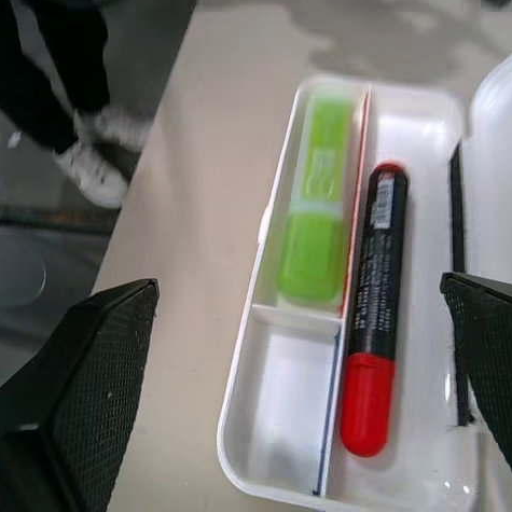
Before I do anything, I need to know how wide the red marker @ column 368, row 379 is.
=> 1.8 cm
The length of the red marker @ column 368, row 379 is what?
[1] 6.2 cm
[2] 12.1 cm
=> 2
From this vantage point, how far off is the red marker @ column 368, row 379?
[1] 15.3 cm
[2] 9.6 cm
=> 1
